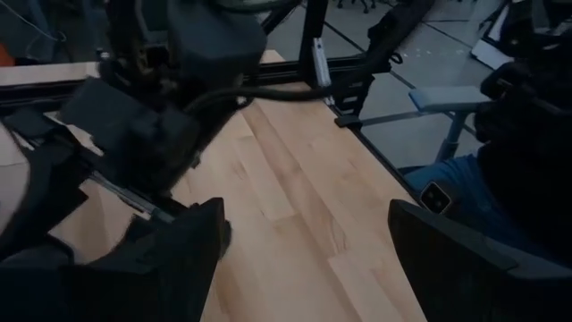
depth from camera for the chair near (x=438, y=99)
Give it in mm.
Roughly 873mm
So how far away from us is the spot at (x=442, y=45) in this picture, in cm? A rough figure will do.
Roughly 372cm
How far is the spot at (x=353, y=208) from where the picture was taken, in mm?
Roughly 452mm
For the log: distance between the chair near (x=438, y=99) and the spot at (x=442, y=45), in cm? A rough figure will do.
Roughly 350cm
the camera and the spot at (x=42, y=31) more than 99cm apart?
Yes
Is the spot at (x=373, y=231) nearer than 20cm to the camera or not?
No
